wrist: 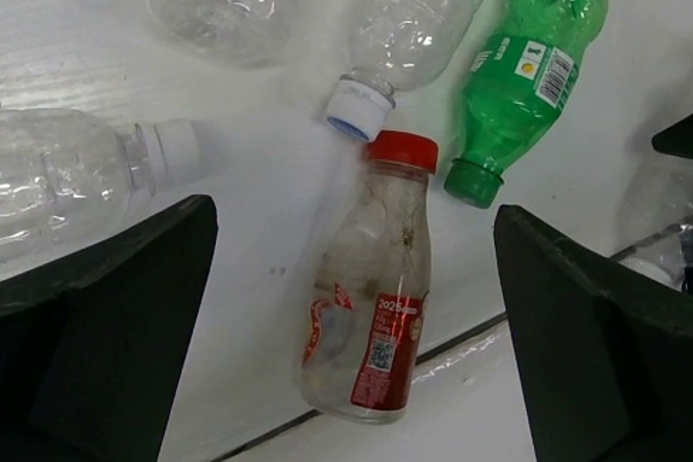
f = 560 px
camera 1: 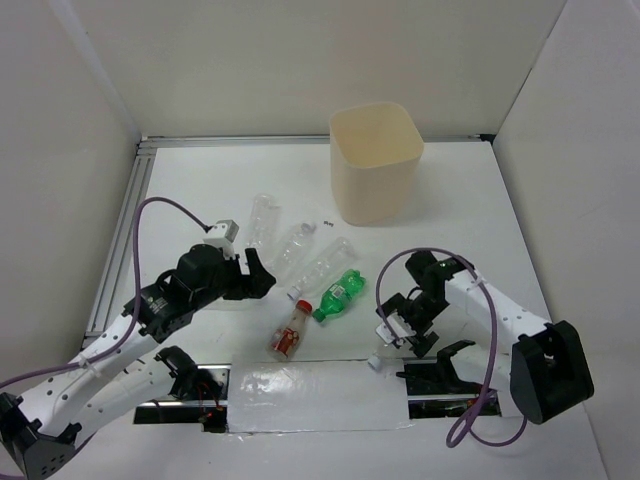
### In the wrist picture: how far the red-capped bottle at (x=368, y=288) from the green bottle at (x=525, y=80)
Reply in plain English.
Close to 14 centimeters.

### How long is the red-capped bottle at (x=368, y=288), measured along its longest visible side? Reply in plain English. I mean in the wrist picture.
I'd put the red-capped bottle at (x=368, y=288) at 14 centimeters.

